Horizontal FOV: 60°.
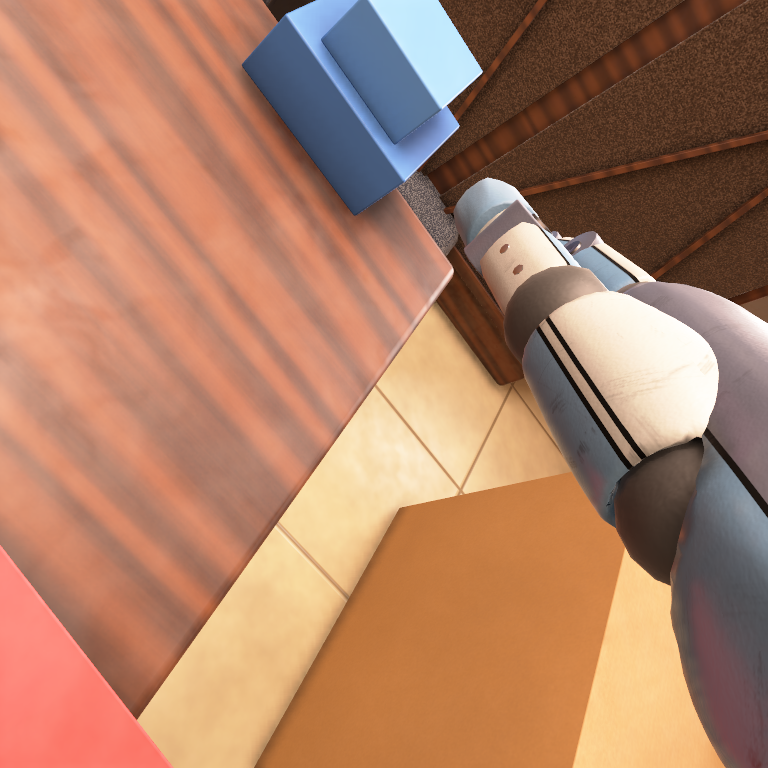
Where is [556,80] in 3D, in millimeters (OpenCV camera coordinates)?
(355, -624, 1363)

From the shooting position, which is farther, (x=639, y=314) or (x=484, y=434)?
(x=484, y=434)

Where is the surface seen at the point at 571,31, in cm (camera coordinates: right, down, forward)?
(36.6, -68.9, 129.5)

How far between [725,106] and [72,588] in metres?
1.385

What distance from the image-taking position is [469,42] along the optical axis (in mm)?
1390

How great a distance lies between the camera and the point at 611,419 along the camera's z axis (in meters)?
0.082

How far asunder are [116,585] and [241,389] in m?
0.137

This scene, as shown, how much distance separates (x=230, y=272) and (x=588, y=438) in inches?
15.18

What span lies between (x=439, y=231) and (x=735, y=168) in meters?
0.638

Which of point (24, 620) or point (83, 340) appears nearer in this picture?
point (24, 620)

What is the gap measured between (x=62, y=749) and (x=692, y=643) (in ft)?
0.978

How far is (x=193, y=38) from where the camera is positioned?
474mm

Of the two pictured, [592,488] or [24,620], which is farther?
[24,620]

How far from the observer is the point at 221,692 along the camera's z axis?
1.156m

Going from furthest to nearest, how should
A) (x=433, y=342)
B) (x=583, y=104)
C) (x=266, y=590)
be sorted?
(x=433, y=342) → (x=583, y=104) → (x=266, y=590)

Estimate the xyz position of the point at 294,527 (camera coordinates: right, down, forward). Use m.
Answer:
(-0.183, 0.293, 1.353)

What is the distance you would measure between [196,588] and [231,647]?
0.918 meters

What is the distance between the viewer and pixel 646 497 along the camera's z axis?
7.6cm

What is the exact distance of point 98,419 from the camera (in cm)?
35.3

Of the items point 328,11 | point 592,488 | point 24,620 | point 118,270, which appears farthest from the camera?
point 328,11

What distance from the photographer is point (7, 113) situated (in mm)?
365

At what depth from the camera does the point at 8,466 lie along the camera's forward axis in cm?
31.7

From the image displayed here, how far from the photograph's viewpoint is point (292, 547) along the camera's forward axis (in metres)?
1.337
